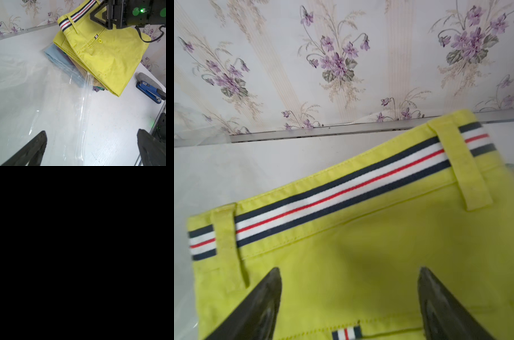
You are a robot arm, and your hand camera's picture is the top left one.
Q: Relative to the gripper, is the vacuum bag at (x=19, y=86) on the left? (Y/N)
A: Y
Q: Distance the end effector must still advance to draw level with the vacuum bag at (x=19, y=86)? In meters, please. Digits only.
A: 0.23
